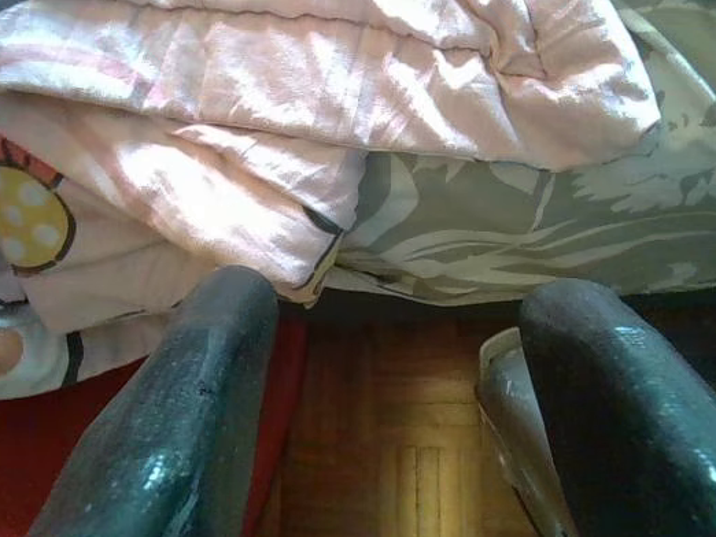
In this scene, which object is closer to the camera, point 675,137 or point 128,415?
point 128,415

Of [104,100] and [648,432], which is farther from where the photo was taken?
[104,100]

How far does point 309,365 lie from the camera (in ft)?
2.36

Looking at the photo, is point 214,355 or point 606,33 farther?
point 606,33

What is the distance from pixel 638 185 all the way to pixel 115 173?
0.27m

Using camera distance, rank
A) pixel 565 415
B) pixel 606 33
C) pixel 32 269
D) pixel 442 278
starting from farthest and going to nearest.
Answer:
pixel 442 278
pixel 32 269
pixel 606 33
pixel 565 415

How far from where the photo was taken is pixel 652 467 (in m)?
0.06

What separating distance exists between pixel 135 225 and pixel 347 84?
0.474ft

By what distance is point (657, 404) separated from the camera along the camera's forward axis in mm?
63

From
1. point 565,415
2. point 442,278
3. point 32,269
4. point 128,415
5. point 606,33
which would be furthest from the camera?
point 442,278

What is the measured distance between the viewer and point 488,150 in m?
0.26

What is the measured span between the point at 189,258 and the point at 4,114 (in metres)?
0.12

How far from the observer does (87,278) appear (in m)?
0.33

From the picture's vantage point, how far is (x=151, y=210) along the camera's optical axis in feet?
0.93

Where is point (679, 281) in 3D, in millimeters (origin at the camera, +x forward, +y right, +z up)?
(381, 225, -9)

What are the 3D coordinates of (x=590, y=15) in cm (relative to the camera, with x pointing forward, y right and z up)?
(22.8, 9.7, 10.6)

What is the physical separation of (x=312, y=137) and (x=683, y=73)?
0.560ft

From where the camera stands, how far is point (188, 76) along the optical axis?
0.887 ft

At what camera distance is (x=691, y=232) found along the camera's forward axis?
0.32 metres

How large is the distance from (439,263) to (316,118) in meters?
0.15

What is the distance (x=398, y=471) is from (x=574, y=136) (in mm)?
507

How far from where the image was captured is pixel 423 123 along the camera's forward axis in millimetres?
258

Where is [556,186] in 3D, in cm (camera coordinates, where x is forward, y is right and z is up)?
(28.3, 10.2, 4.2)
